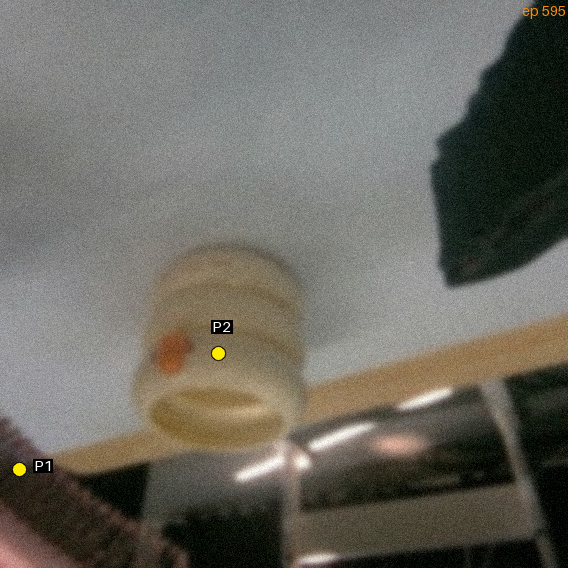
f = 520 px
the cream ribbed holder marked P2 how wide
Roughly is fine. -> 9 cm.
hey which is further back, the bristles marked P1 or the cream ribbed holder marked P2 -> The cream ribbed holder.
